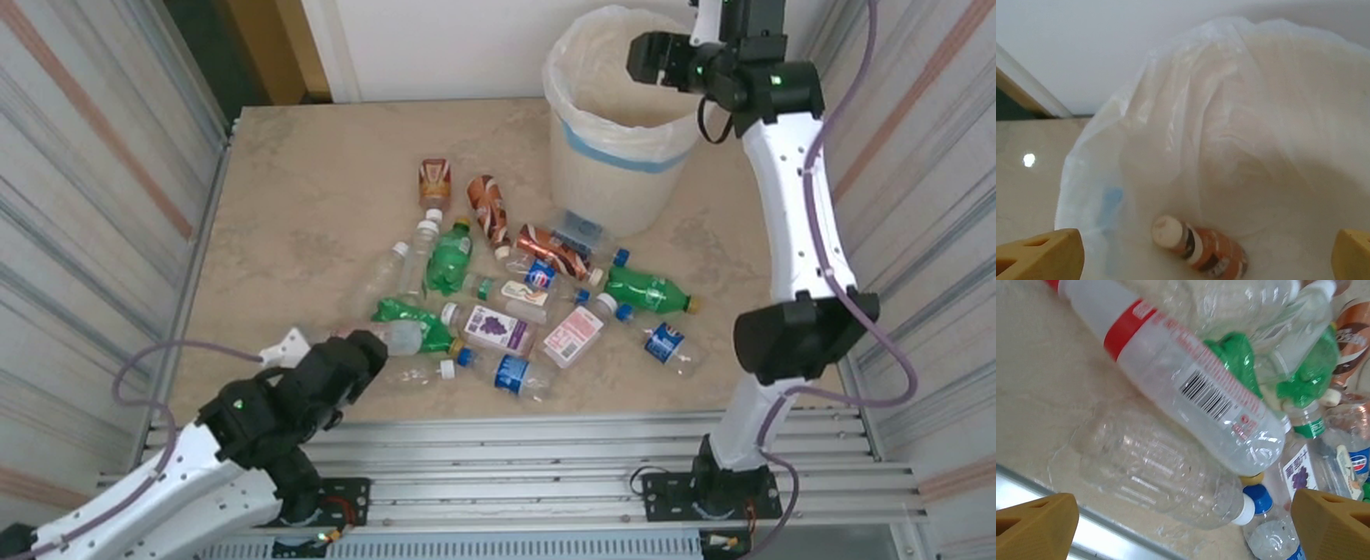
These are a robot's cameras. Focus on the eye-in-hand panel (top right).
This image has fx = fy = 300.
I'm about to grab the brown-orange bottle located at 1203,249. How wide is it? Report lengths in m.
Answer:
0.050 metres
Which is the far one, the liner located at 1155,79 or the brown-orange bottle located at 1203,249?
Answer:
the brown-orange bottle
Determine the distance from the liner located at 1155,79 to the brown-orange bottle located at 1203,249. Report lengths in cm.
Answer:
20.9 centimetres
